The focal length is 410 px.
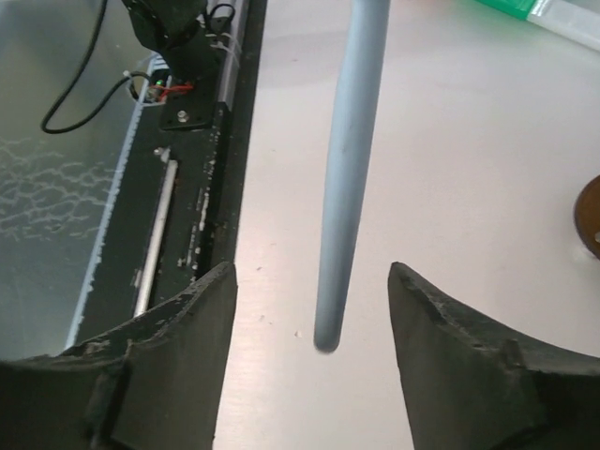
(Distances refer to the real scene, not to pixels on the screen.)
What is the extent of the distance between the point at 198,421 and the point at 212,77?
50.5 centimetres

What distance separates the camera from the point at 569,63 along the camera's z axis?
1.421ft

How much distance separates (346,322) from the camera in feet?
1.196

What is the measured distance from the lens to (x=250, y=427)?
0.345m

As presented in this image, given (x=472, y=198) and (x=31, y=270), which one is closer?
(x=472, y=198)

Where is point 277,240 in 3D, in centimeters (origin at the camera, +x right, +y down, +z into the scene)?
(-2.2, 1.6, 41.9)

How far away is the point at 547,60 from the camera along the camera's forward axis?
442 mm

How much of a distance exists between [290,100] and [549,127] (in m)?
0.292

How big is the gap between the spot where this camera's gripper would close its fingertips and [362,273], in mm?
241

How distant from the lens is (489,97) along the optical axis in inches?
17.18

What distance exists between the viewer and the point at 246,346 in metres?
0.377

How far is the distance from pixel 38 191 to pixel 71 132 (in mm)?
94

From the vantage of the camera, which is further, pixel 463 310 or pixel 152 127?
pixel 152 127

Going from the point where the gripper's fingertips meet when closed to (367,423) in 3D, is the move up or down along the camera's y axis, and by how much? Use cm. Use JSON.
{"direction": "down", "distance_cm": 14.4}

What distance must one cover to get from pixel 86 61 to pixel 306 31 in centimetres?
33.9

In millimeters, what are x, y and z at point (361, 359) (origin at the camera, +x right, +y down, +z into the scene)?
(54, 117, 348)

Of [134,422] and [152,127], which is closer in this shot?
[134,422]

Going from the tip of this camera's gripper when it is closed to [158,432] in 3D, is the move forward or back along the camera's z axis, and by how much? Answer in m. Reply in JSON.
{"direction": "back", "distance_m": 0.073}

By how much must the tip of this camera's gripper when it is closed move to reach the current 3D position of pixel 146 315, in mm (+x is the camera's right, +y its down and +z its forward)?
(-41, 4, -54)

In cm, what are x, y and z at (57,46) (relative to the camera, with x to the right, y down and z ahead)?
(-39.1, -28.9, 66.5)

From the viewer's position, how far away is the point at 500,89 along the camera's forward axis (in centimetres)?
43.8

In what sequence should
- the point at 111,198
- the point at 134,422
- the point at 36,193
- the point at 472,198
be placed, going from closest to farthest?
the point at 134,422 → the point at 472,198 → the point at 111,198 → the point at 36,193

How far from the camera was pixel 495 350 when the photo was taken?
0.070 meters

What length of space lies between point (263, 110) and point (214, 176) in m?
0.107

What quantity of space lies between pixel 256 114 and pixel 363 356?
31.5 cm

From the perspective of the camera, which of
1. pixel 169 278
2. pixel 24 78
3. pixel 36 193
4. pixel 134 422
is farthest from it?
pixel 24 78

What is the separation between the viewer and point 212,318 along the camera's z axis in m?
0.114
